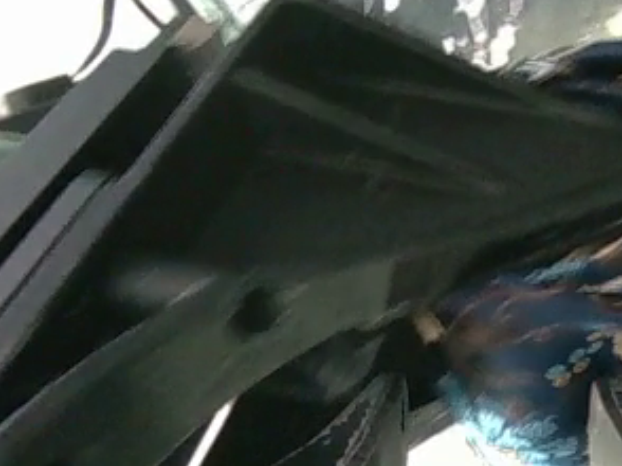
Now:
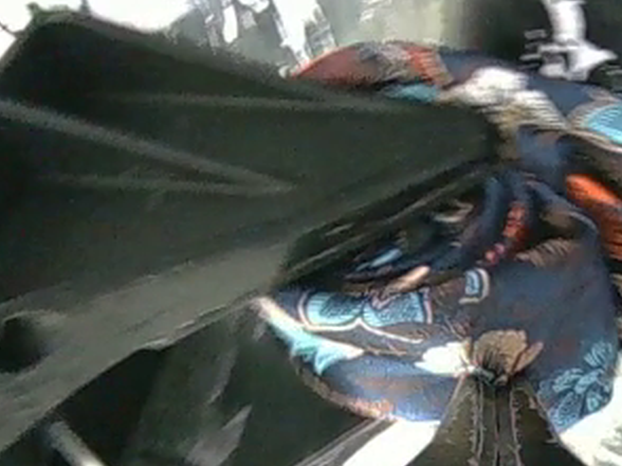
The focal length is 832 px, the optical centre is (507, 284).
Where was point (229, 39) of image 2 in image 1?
[391, 8]
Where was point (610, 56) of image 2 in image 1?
out of view
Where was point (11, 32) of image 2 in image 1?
[146, 7]
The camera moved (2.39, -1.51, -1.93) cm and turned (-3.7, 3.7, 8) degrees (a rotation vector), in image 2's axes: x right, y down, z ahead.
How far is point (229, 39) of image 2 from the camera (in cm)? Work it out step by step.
Match in image 1: (391, 8)
Lens distortion: small
Corrected for the turn = (391, 8) rotated by (3.7, -3.7, -8) degrees = (290, -33)
Shift in y = -33 - 39 = -72 px
Pixels from centre = -33 - 284 = -317 px
Depth = (focal length * move down - pixels from centre * move ahead) / shift = (832 * (-1.51) - (-317) * (-1.93)) / (-72) = (-1256.32 - 611.81) / (-72) = -1868.13 / (-72) = 25.9 cm
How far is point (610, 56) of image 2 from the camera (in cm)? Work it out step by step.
Match in image 1: out of view, so can't triangulate
Depth ~ 12.2 cm
